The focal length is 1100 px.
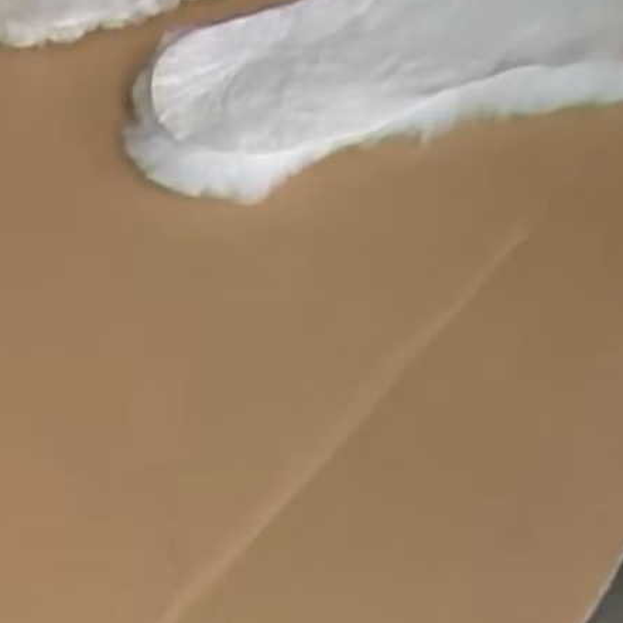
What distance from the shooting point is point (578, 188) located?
40.6 centimetres

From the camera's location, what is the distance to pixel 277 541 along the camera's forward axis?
327mm

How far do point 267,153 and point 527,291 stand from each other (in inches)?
3.96

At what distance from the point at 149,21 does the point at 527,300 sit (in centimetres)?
18.2

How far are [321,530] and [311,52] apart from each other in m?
0.181

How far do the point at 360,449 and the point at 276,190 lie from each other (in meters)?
0.100

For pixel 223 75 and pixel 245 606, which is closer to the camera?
pixel 245 606

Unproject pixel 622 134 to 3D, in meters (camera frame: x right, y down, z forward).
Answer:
(0.114, -0.066, 0.423)

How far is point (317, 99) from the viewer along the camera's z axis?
0.400 m

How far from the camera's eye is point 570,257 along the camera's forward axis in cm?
39.3

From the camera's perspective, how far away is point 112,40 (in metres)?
0.425

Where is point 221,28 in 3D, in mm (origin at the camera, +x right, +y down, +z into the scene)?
(-34, -106, 414)

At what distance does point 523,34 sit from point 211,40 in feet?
0.389

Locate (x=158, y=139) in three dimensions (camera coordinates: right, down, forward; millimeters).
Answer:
(-54, -61, 386)

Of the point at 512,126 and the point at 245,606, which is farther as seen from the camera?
the point at 512,126

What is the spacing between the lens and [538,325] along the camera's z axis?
0.377 m

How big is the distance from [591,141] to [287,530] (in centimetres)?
19.1

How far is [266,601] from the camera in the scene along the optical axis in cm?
31.6

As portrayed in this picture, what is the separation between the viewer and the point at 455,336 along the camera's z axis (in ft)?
1.218

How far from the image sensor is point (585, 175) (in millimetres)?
410

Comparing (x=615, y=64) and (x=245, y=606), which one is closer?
(x=245, y=606)
